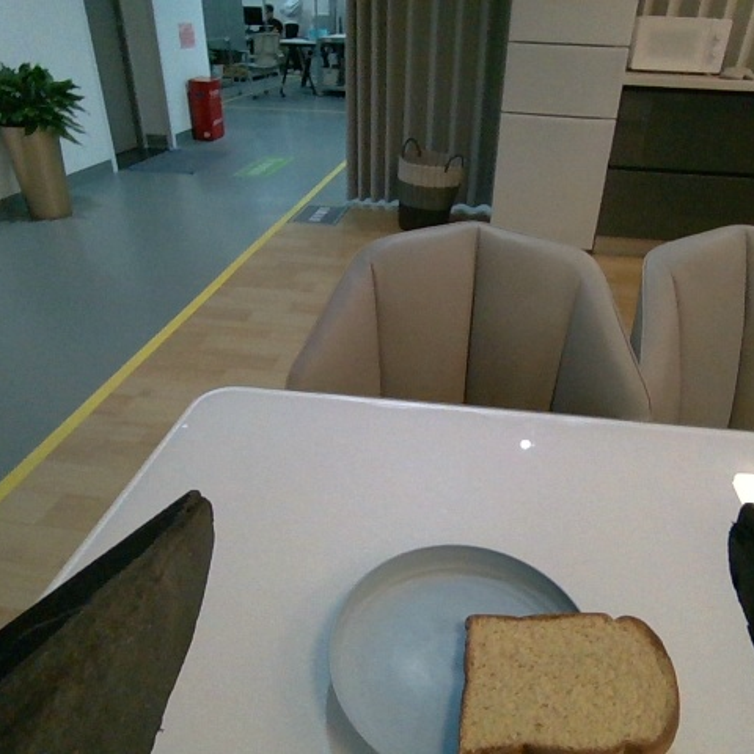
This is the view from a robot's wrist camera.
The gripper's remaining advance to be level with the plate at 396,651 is 23.4 cm.
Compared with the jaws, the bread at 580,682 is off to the right.
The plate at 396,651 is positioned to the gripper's left.
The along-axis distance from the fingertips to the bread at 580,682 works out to 18.6 cm.
